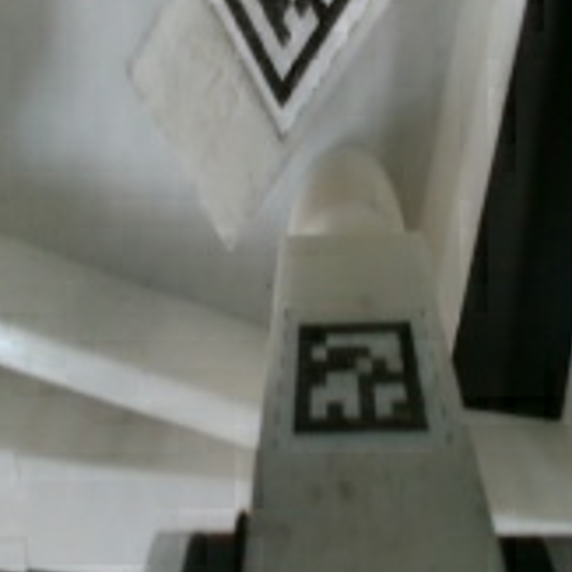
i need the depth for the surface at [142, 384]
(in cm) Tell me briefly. The surface at [142, 384] has a depth from the camera of 14.0 centimeters.
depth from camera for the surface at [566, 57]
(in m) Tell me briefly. Measured from the camera, the surface at [566, 57] is 0.141 meters away.
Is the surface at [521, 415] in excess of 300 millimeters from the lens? no
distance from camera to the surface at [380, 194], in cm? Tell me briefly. Along the camera's viewing axis, the surface at [380, 194] is 13.1 centimeters out.
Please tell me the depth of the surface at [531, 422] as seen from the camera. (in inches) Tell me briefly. The distance from the camera to the surface at [531, 422] is 6.4 inches.
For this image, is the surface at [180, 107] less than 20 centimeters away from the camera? yes
